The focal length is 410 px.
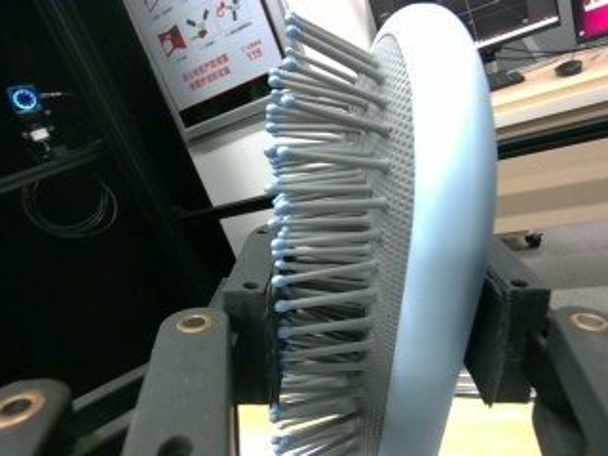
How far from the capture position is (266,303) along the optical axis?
8.0 cm

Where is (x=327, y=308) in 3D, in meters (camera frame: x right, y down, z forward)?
(0.005, 0.017, 0.085)

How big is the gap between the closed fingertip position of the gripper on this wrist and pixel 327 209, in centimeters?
3.3

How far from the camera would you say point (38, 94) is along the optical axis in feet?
4.22

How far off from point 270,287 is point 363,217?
0.077ft

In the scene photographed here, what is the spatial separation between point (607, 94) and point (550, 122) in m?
0.14

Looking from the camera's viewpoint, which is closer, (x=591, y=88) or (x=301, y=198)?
(x=301, y=198)

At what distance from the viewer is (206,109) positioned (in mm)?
1533

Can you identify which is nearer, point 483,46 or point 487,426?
point 487,426

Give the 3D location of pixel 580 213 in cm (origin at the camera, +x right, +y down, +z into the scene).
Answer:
(83.1, -4.3, 118.1)

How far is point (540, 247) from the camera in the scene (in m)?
1.70

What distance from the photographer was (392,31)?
0.08 meters

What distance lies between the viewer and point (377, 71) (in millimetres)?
82

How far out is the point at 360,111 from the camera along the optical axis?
8.4cm

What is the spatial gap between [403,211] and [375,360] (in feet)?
0.10

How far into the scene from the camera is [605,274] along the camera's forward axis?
141.0cm

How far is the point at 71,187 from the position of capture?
1378 millimetres

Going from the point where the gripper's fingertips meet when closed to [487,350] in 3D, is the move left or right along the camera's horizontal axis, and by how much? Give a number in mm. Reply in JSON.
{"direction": "right", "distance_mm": 21}

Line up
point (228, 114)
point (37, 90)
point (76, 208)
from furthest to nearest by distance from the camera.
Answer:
point (228, 114), point (76, 208), point (37, 90)

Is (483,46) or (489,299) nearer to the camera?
(489,299)

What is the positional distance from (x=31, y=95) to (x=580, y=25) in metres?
1.68

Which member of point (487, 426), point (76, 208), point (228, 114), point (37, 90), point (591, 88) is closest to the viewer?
point (487, 426)

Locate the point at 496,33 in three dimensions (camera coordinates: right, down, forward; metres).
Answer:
(0.660, -0.666, 1.361)

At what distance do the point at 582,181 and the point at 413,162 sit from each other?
1328 millimetres

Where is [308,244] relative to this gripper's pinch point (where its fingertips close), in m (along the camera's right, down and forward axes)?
(-0.015, -0.003, -0.028)

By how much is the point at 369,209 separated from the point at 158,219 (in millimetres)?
1476

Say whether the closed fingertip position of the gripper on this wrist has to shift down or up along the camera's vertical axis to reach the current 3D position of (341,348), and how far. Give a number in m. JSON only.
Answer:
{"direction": "down", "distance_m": 0.018}
